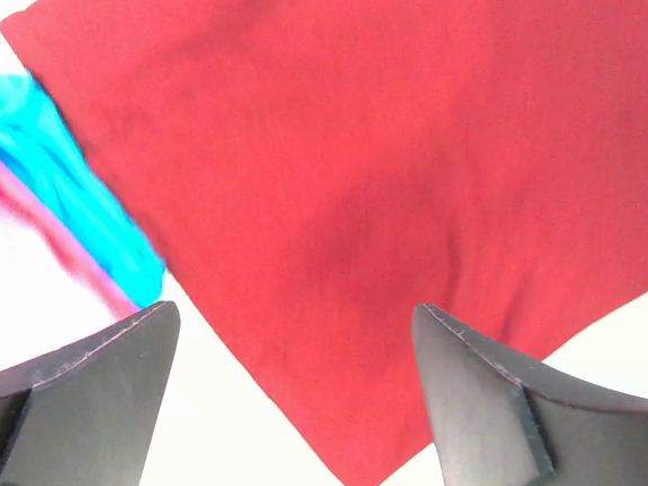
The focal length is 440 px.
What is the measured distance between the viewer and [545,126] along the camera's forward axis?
33.8 cm

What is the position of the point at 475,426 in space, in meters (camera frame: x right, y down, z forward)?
(0.032, 0.039, 0.093)

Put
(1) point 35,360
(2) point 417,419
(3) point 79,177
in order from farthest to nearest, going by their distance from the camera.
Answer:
(2) point 417,419 → (3) point 79,177 → (1) point 35,360

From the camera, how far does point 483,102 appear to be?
338mm

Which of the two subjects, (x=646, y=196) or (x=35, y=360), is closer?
(x=35, y=360)

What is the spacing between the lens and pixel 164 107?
0.343 metres

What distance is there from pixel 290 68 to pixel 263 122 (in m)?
0.045

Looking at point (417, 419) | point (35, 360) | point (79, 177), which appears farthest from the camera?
point (417, 419)

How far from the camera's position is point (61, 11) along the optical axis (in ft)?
1.113

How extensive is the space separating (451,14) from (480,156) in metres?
0.107

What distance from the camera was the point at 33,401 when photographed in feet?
0.232

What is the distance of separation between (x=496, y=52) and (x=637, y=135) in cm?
12.2

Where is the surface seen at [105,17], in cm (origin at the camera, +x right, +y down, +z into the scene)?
(-16.8, -17.3, 33.9)

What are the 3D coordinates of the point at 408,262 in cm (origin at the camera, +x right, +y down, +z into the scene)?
(6.6, 1.5, 34.8)

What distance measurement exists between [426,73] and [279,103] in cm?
11.3

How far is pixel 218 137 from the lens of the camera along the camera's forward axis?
13.53 inches

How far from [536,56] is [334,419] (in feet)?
1.053

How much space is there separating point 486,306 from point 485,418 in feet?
0.910

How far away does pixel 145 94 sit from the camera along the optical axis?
0.342m

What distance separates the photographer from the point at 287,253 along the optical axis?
1.145 ft

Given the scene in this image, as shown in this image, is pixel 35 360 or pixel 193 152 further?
pixel 193 152

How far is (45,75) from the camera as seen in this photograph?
0.341 meters
